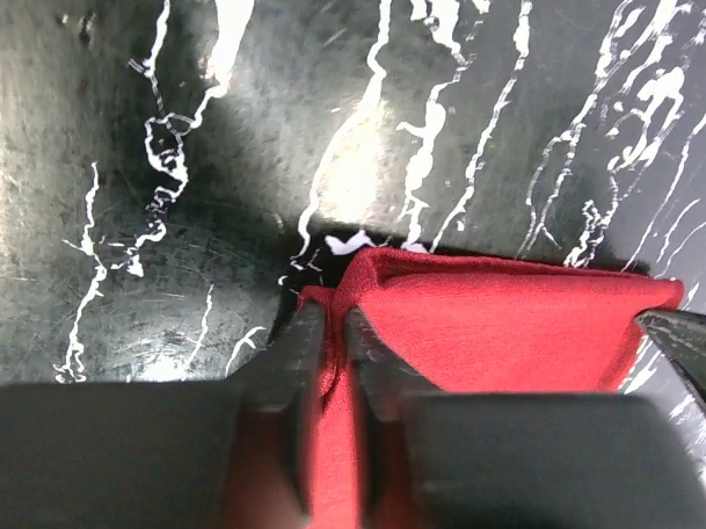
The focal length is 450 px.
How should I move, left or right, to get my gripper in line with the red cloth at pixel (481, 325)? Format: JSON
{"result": "right"}
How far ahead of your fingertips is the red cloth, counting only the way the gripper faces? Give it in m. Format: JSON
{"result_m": 0.024}
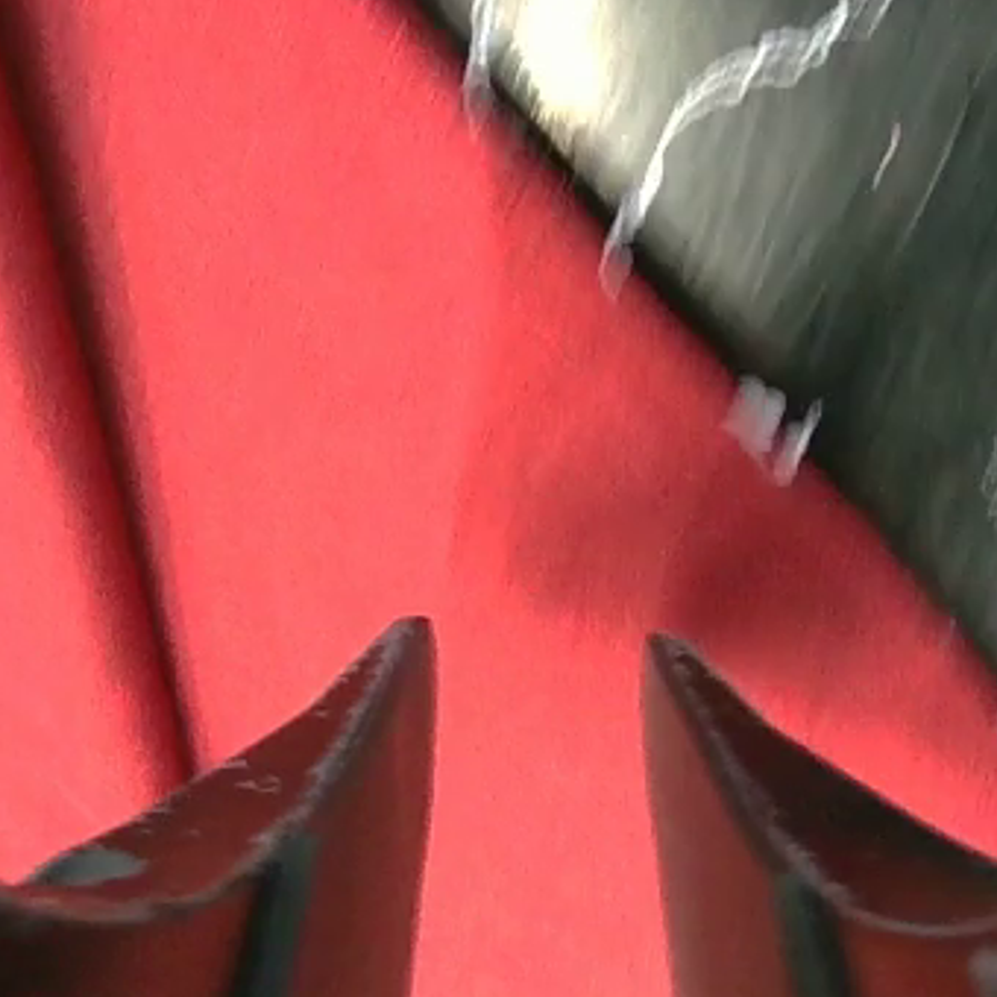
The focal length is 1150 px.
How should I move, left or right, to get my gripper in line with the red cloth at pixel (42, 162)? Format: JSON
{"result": "left"}
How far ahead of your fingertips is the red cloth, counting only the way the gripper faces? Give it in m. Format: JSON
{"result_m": 0.062}
